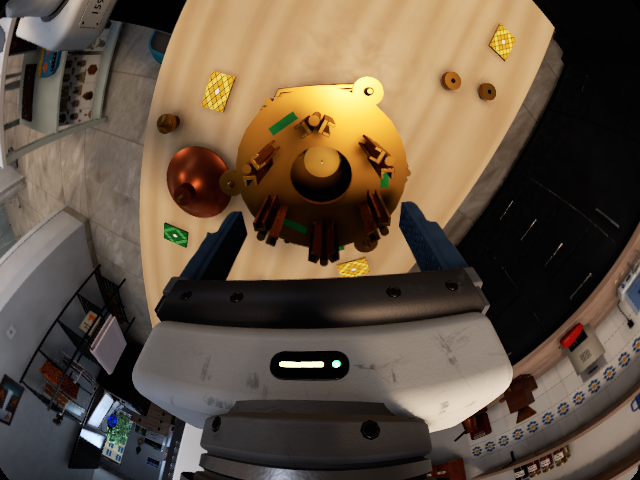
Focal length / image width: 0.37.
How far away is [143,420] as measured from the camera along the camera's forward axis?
2.914 metres

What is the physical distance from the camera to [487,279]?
0.994 metres

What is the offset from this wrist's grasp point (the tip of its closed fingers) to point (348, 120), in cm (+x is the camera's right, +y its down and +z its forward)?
(2.1, -7.7, 0.3)

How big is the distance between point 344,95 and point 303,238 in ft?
0.440

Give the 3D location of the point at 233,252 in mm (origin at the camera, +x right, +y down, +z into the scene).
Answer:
(-55, 8, 143)

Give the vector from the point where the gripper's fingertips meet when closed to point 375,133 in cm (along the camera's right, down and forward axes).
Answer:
(4.3, -6.9, 0.8)

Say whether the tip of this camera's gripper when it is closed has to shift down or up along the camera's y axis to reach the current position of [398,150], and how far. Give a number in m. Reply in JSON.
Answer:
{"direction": "up", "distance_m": 0.058}

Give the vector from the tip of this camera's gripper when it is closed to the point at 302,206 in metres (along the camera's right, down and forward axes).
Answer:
(-0.017, -0.014, 0.046)

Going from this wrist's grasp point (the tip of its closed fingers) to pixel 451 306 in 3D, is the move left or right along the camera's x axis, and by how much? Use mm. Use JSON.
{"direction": "right", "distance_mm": 39}

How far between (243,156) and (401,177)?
13.5 cm

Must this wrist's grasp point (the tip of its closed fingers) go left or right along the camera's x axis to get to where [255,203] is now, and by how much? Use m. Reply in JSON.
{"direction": "left", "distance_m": 0.059}

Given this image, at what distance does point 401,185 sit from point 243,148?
0.454 ft

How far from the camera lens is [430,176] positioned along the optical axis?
30.6 centimetres

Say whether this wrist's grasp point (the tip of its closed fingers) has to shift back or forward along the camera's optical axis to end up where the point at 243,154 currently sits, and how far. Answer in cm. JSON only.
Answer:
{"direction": "forward", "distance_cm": 1.9}

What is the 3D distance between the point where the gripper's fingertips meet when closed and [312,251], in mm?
27

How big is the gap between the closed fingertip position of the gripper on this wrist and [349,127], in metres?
0.076

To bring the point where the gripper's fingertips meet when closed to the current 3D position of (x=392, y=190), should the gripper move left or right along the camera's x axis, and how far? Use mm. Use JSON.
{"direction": "right", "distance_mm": 63}

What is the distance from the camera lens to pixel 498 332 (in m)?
0.809

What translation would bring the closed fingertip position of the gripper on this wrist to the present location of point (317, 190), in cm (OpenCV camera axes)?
(-0.4, -4.9, 14.2)

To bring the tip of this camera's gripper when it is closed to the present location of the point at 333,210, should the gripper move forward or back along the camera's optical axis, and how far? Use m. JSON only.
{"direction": "forward", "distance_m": 0.047}
